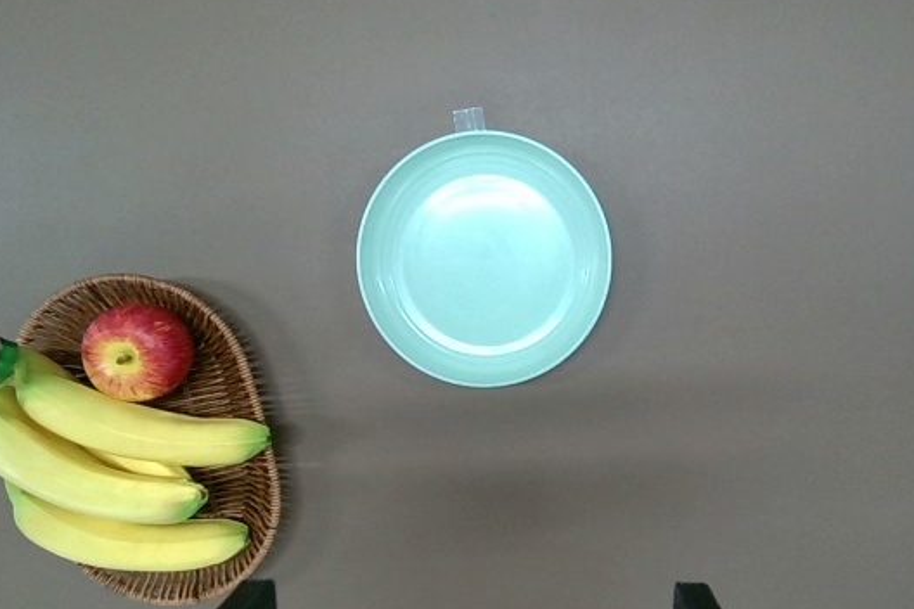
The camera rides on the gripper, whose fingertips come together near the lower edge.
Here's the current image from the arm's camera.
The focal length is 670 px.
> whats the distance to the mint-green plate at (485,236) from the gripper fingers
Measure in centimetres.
~40.0 cm
